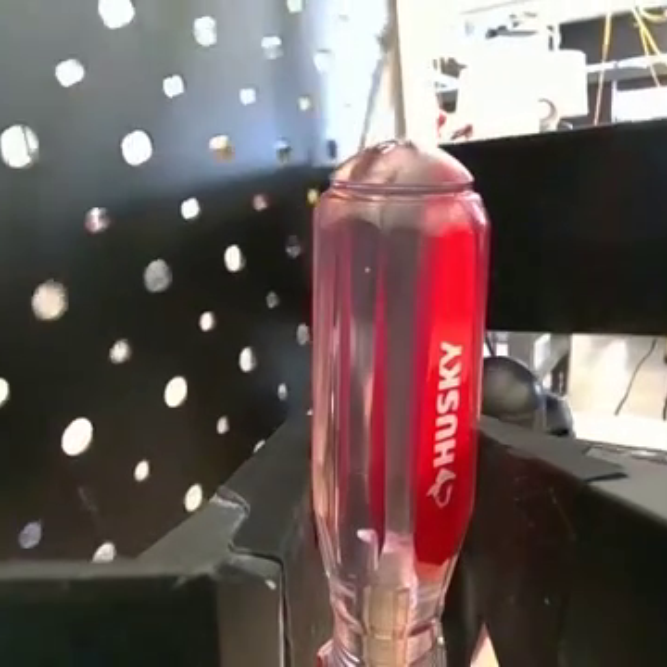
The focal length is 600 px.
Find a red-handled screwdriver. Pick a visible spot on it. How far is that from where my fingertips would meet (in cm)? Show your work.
Where the fingertips would meet: at (395, 444), depth ≈ 11.0 cm
Red-handled screwdriver: at (390, 401), depth ≈ 7.4 cm
Forward = object depth - fingertip depth = 7.4 - 11.0 = -3.6 cm
Right of the fingertips ≈ -0.4 cm
Down from the fingertips ≈ -1.2 cm
Straight-line distance = √(forward² + right² + down²) = √((-3.6)² + (-0.4)² + (-1.2)²) = 3.8 cm
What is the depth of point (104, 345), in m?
0.106
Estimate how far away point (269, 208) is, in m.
0.148
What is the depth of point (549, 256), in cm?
16.0
